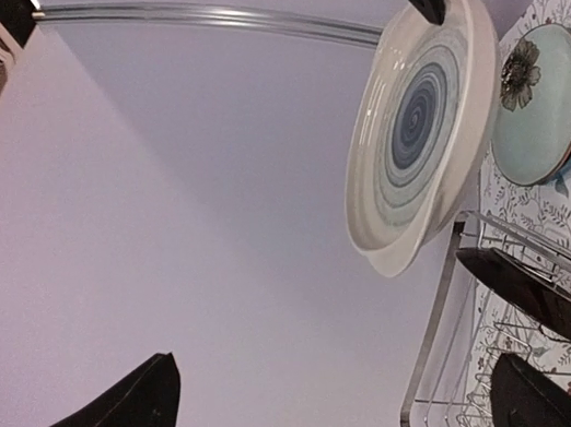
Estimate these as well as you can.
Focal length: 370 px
Pointing the fingers straight at the white plate at pixel (428, 110) calls for a shift of 60 millimetres to the right and 34 millimetres up.
The along-axis distance from the fingertips to the white plate at pixel (428, 110) works out to 169 millimetres.
